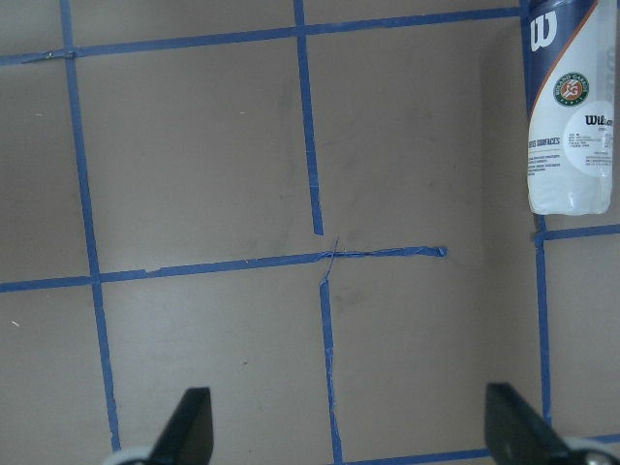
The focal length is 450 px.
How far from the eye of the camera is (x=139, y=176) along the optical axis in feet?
1.56

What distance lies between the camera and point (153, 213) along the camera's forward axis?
479 mm

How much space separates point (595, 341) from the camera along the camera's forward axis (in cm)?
49.8

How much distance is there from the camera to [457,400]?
0.50 meters

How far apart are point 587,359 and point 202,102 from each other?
0.51 meters

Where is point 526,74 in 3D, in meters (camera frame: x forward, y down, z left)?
(0.474, -0.169, -0.228)

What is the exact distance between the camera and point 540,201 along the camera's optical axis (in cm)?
43.7

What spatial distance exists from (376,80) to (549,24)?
6.58 inches

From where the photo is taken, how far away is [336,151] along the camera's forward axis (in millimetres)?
477

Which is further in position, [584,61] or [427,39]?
[427,39]

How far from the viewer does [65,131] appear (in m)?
0.47

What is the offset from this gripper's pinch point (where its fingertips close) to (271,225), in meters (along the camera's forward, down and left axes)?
(0.322, -0.067, 0.054)

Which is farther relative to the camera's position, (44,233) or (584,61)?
(44,233)

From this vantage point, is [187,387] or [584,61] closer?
[584,61]

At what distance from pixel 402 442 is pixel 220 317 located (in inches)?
9.75

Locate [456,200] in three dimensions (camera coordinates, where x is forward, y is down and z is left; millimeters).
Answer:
(483, -37, -157)

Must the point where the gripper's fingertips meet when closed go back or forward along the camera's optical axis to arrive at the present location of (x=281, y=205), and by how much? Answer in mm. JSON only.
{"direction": "forward", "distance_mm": 320}

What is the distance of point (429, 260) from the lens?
48.8cm

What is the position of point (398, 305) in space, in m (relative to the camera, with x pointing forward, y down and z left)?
(0.492, 0.078, -0.096)

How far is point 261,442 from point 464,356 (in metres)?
0.25

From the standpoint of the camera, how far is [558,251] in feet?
1.61

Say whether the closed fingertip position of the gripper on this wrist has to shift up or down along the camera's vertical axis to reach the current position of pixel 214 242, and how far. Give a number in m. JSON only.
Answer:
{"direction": "up", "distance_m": 0.049}

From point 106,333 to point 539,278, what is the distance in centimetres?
47.7

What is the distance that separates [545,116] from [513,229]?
0.12 metres

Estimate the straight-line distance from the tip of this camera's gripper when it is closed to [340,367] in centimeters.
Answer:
34.8
